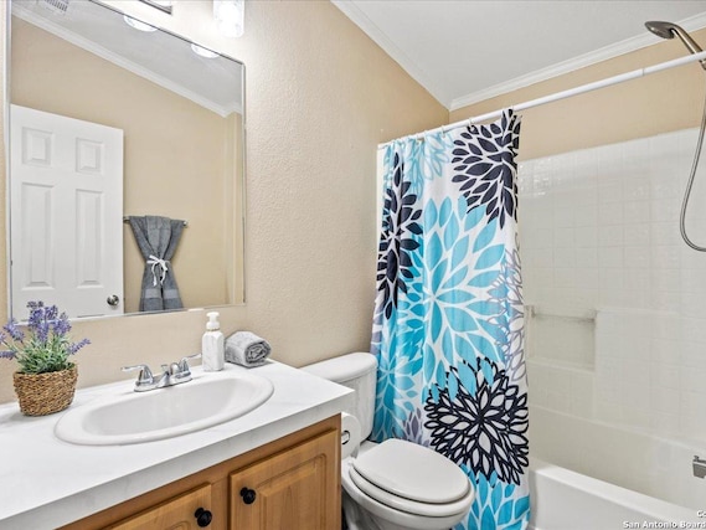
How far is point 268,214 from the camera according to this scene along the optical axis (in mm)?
1606

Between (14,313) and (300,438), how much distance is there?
0.86 m

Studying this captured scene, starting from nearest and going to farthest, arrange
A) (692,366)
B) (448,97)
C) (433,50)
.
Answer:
(692,366) → (433,50) → (448,97)

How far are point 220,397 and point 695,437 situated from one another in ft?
7.01

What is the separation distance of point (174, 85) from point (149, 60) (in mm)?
99

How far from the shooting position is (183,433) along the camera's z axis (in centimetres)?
85

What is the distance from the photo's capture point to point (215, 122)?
1474 millimetres

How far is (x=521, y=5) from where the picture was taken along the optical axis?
177cm

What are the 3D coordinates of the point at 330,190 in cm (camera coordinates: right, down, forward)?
(-10, -36, 185)

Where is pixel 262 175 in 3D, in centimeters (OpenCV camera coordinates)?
(-37, -37, 159)

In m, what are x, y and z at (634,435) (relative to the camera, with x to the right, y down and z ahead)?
(1.41, 0.85, 1.83)

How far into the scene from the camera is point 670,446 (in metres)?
1.73

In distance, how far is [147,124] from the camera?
4.32ft

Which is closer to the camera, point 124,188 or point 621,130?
point 124,188

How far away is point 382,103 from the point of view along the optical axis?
83.4 inches

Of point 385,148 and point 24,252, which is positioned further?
point 385,148

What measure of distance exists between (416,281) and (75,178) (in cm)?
136

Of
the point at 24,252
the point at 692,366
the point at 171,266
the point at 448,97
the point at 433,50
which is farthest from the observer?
the point at 448,97

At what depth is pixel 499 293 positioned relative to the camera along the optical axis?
1530mm

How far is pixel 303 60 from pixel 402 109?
0.72 m

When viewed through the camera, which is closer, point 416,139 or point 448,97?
point 416,139

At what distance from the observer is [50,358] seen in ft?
3.29

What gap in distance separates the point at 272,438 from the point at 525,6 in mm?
2119
